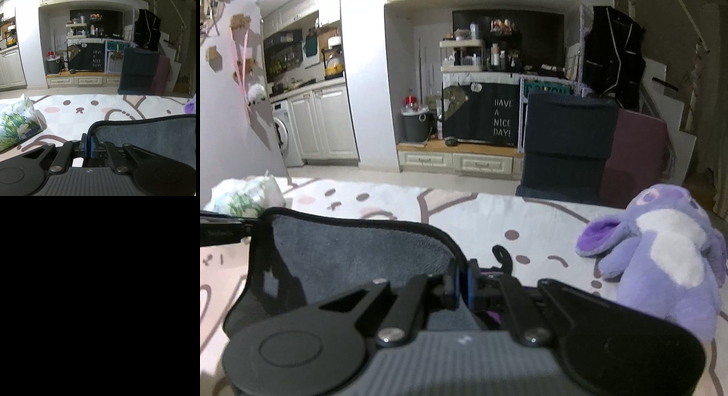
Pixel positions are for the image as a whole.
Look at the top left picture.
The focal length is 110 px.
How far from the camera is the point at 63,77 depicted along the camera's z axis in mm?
1861

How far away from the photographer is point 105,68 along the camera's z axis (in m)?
1.87

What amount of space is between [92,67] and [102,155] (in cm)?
189.4

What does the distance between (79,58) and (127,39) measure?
905 millimetres

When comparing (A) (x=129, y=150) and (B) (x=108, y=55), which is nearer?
(A) (x=129, y=150)

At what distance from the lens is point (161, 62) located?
5.085 ft

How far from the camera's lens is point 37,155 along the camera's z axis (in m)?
0.07

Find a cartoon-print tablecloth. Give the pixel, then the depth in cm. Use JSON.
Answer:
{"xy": [74, 108], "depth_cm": 32.8}

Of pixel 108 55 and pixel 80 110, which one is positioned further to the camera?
pixel 108 55

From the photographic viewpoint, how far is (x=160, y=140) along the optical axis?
171 mm

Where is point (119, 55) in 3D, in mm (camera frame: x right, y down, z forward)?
(351, -694, 1731)

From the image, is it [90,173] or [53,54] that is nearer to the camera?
[90,173]

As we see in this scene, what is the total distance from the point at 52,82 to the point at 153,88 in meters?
1.77

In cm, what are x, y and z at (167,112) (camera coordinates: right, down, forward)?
(24.3, 4.4, 33.5)

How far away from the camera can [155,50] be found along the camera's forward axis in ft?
5.39

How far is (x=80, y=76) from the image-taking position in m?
1.87

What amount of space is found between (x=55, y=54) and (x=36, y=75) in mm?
525

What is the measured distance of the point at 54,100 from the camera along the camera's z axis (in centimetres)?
35.9

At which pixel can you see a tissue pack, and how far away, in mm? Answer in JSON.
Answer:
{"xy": [6, 125], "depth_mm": 172}
